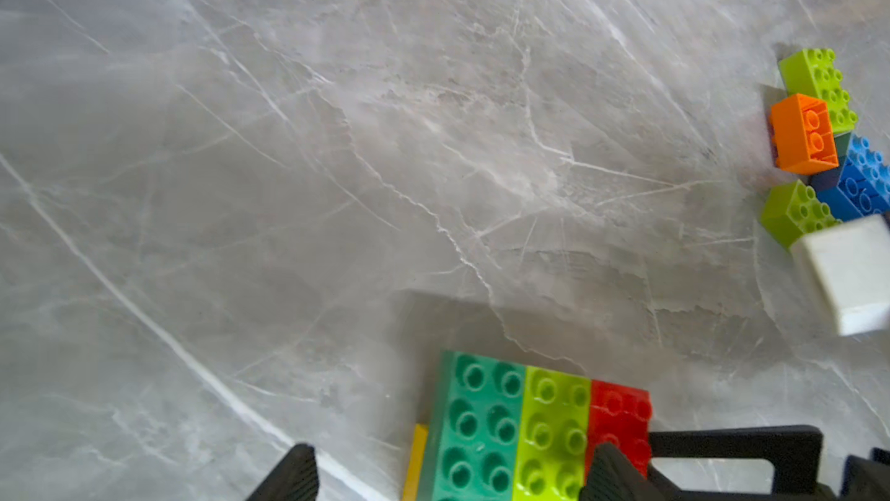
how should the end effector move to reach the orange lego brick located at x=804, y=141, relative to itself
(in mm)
right by 246 mm / up by 10 mm / forward by 225 mm
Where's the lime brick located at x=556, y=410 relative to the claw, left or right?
right
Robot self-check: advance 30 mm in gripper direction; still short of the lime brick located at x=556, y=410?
yes
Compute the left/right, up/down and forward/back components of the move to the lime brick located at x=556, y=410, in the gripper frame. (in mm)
right by 43 mm / down by 49 mm / forward by 60 mm
